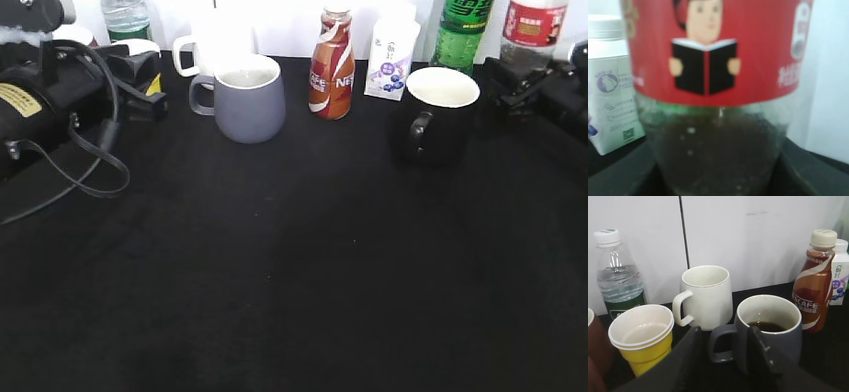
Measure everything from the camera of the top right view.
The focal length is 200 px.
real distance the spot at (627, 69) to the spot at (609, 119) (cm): 5.1
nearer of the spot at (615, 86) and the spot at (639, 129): spot at (615, 86)
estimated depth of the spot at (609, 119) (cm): 19.5
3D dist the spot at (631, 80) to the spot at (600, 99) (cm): 3.1
